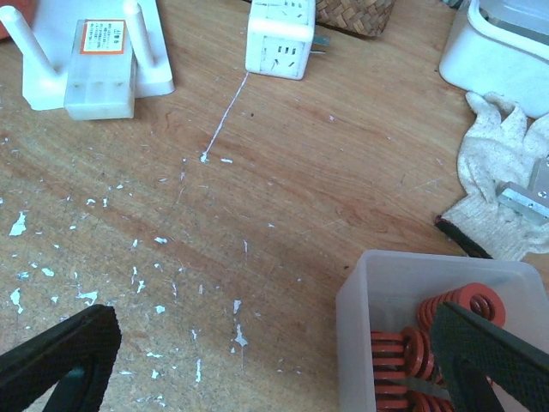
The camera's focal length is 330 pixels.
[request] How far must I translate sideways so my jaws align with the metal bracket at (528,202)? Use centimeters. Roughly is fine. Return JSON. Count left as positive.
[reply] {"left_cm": -21}
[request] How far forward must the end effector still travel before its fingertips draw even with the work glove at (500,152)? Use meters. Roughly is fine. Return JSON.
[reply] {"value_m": 0.24}
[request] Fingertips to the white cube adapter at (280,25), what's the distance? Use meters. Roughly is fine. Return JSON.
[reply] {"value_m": 0.26}
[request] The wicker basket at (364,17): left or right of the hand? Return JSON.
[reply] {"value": "right"}
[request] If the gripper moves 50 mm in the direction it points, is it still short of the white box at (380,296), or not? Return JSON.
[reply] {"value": true}
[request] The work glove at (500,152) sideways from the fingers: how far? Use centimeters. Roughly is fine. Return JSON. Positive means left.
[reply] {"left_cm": -21}
